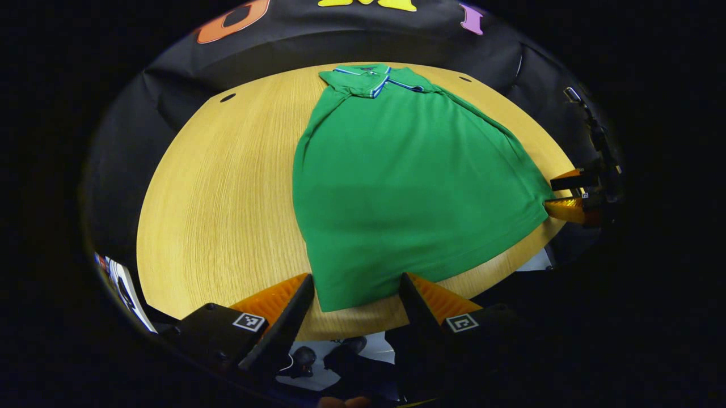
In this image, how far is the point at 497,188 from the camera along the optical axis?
0.553 feet

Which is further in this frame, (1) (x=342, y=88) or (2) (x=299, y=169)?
(1) (x=342, y=88)

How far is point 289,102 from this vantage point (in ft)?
0.865

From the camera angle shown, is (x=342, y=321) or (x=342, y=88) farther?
(x=342, y=88)

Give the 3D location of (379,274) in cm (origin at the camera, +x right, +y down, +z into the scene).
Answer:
(1.4, 6.0, 13.4)

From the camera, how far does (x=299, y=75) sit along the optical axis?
0.358 m

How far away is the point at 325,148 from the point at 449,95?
30.8 centimetres

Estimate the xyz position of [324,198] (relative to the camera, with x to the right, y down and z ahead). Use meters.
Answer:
(-0.034, -0.010, 0.163)

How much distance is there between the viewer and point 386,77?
0.984 feet

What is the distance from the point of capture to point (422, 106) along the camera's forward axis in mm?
249

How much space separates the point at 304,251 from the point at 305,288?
0.040 metres

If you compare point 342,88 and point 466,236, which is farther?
point 342,88

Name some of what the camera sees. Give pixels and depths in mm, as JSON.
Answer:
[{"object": "green shirt", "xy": [408, 187], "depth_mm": 168}, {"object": "table", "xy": [226, 198], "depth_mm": 167}]

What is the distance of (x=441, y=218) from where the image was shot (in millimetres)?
153

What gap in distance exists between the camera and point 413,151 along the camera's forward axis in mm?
192

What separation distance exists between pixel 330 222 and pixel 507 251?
0.610 feet

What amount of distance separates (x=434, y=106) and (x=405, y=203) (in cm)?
23.6

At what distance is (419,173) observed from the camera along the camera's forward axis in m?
0.176
